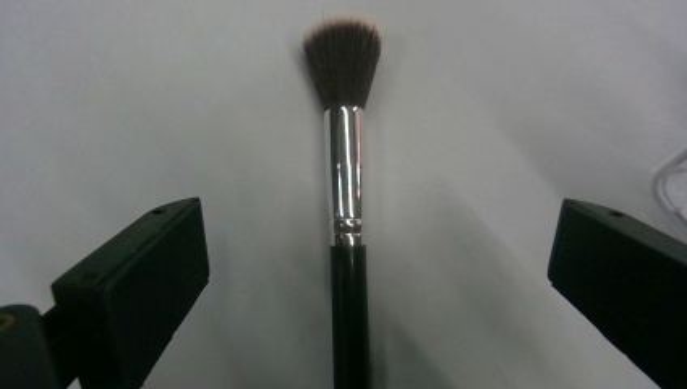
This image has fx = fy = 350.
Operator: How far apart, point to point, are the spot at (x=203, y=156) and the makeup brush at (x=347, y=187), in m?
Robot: The actual distance between the spot at (x=203, y=156) and the makeup brush at (x=347, y=187) is close to 0.054 m.
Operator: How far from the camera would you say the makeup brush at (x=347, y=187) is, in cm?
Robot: From the lens, the makeup brush at (x=347, y=187) is about 12.0 cm away.
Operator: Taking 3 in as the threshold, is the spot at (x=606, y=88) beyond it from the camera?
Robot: Yes.
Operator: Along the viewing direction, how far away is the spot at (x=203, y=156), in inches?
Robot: The spot at (x=203, y=156) has a depth from the camera of 5.0 in.
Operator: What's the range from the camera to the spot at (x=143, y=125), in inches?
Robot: The distance between the lens and the spot at (x=143, y=125) is 5.1 in.
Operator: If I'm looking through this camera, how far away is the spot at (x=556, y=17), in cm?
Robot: The camera is separated from the spot at (x=556, y=17) by 13.2 cm.
